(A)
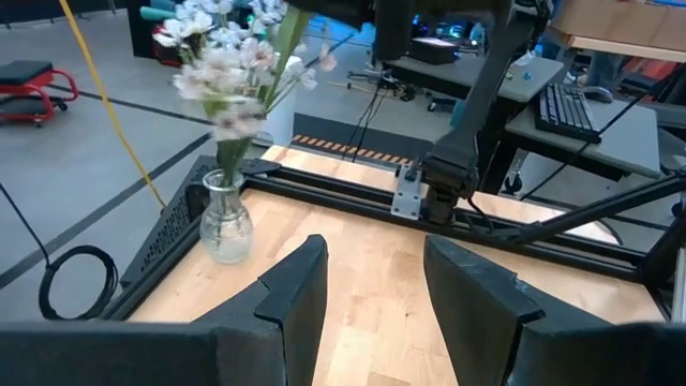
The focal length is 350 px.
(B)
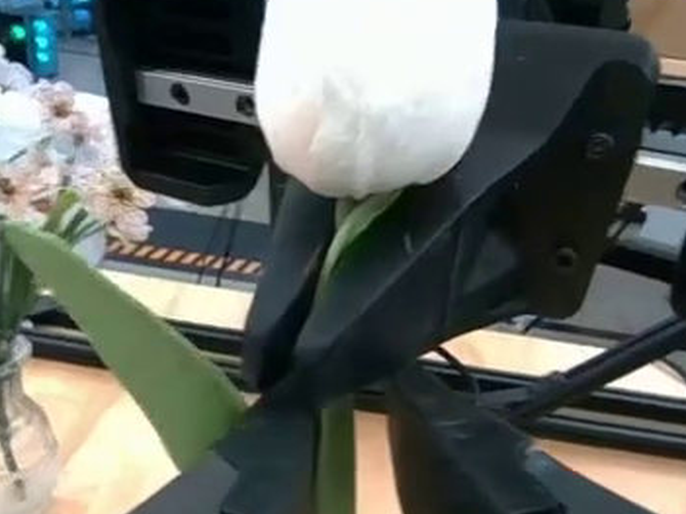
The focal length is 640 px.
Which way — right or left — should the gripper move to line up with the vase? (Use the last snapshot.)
left
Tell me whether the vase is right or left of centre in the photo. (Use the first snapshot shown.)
left
